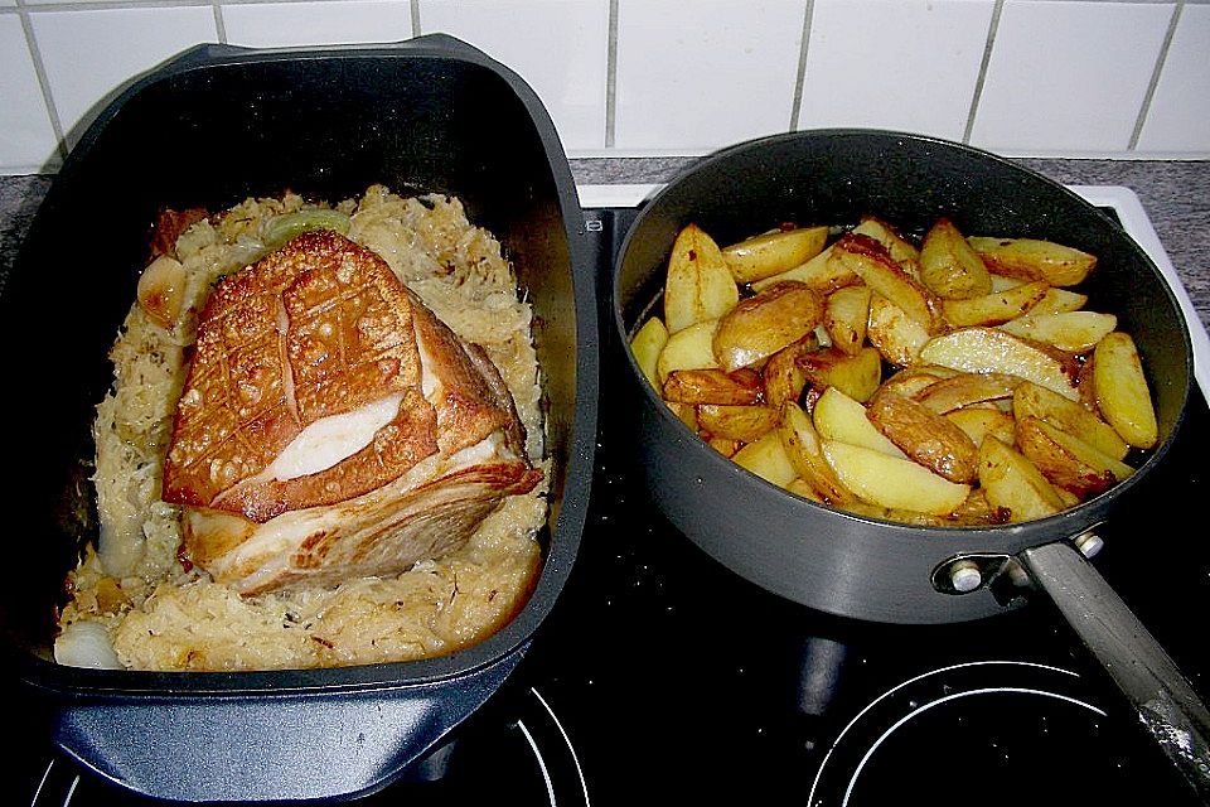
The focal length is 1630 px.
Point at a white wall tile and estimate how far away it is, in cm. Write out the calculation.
Pixel: (110, 51)
Opposite edges: (47, 75), (212, 11)
Size in pixels = sqrt((212 - 47)**2 + (75 - 11)**2) = 177 px
Physical size ~ 11.8 cm
Distance = focal length * physical size / size in pixels = 1630 * 11.8 / 177 = 108.7 cm
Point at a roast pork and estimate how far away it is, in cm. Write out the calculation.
Pixel: (333, 424)
Opposite edges: (174, 420), (522, 435)
Size in pixels = sqrt((522 - 174)**2 + (435 - 420)**2) = 348 px
Physical size ~ 18.1 cm
Distance = focal length * physical size / size in pixels = 1630 * 18.1 / 348 = 84.8 cm
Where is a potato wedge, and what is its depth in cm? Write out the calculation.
Pixel: (1000, 357)
Opposite edges: (929, 339), (1071, 376)
Size in pixels = sqrt((1071 - 929)**2 + (376 - 339)**2) = 147 px
Physical size ~ 8.6 cm
Distance = focal length * physical size / size in pixels = 1630 * 8.6 / 147 = 95.4 cm
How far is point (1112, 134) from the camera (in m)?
1.173
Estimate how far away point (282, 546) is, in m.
0.832
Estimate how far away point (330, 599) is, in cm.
87.2
